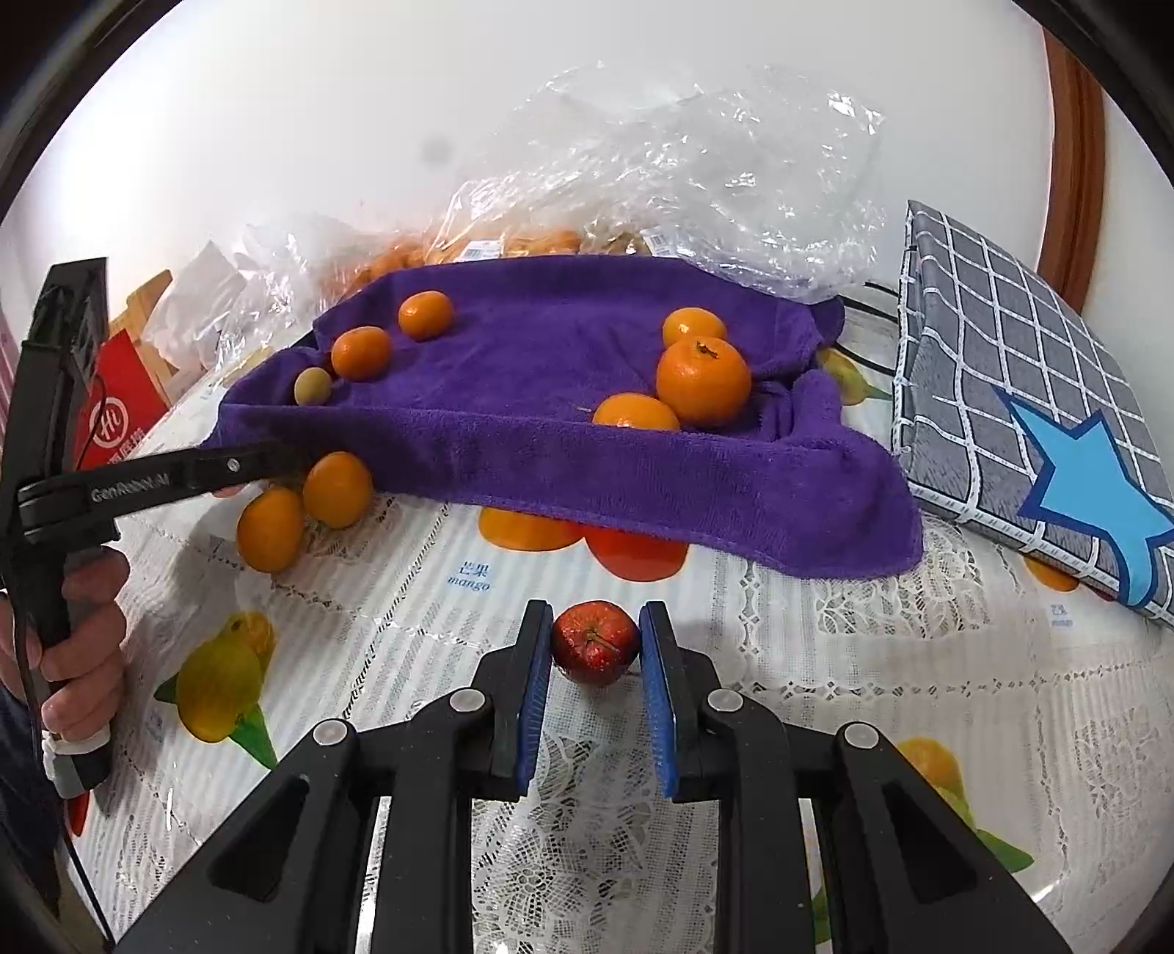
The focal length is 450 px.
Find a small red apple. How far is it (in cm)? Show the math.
Position in the image: (593, 637)
Endpoints: (563, 611), (623, 672)
Apparent size = √((623 − 563)² + (672 − 611)²) = 86 px
Real size ≈ 2.2 cm
Depth = focal length × real size ÷ apparent size = 450 × 2.2 ÷ 86 = 11.5 cm
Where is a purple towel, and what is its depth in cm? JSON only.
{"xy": [548, 349], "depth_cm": 26.0}
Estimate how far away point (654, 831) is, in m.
0.094
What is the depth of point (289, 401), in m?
0.242
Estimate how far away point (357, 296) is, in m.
0.301
